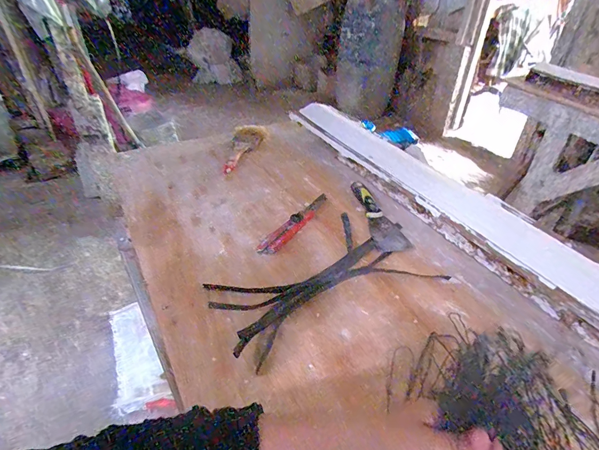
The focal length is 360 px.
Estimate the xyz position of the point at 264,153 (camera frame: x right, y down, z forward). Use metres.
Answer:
(-0.080, -0.164, 0.810)

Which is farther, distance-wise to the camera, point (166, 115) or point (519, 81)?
point (166, 115)

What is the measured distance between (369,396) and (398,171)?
1.410 feet

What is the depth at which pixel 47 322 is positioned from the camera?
4.475 feet

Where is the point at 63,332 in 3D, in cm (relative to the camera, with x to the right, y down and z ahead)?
(-88.4, 40.3, 133.2)

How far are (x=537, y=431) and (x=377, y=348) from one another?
173 mm

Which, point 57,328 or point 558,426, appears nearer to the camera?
point 558,426

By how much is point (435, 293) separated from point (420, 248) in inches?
3.60

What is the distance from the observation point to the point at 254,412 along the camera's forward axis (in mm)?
329

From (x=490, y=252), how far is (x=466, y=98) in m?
2.339

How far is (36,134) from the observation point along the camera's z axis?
6.494ft

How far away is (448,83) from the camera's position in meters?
2.509

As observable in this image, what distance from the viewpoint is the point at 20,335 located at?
4.293ft

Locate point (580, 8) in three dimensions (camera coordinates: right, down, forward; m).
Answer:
(1.359, -1.044, 1.717)

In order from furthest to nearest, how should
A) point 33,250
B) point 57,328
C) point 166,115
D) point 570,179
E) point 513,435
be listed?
point 166,115, point 33,250, point 57,328, point 570,179, point 513,435

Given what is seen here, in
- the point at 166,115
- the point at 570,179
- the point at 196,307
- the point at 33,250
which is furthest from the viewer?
the point at 166,115

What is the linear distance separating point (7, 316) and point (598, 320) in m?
1.761

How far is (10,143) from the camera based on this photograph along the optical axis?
2.040 metres

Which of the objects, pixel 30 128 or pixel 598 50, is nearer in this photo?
pixel 598 50

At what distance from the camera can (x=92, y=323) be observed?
1.370 meters

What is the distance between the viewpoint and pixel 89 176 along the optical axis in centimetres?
188.9

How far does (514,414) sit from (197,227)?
494mm

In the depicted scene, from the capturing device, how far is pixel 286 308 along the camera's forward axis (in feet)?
1.529
